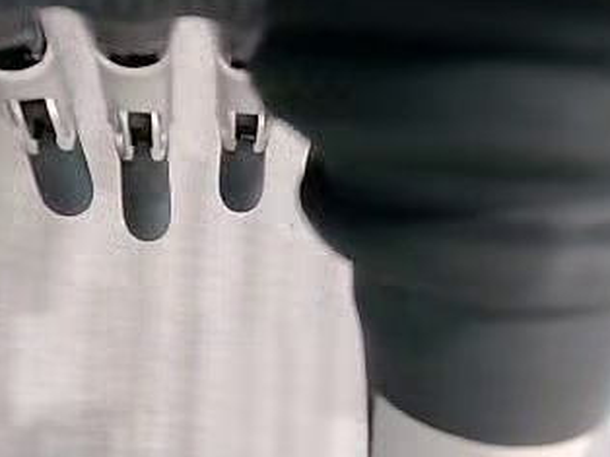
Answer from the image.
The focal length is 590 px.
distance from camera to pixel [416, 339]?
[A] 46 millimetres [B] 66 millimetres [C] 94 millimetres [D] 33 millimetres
[B] 66 millimetres
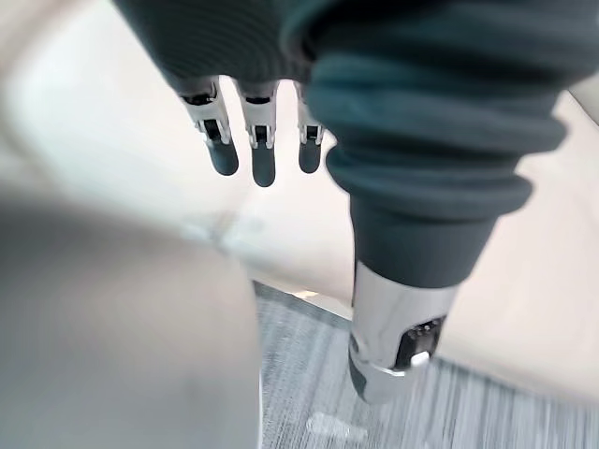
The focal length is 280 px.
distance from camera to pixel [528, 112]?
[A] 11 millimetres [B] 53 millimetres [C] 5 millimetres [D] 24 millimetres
[B] 53 millimetres
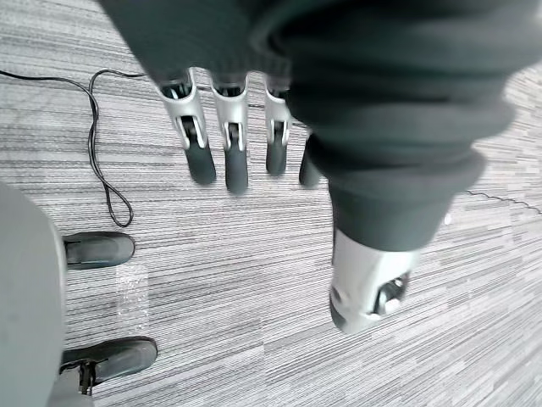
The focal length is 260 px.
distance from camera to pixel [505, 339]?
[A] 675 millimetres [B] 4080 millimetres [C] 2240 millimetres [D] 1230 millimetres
[D] 1230 millimetres
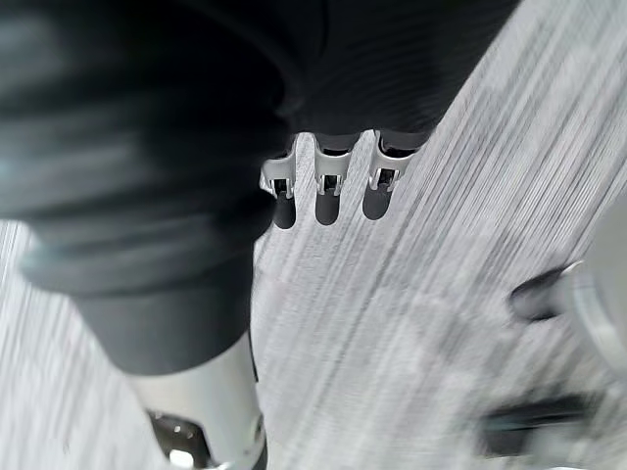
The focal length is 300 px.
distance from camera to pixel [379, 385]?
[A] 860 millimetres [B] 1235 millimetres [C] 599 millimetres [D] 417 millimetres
[C] 599 millimetres
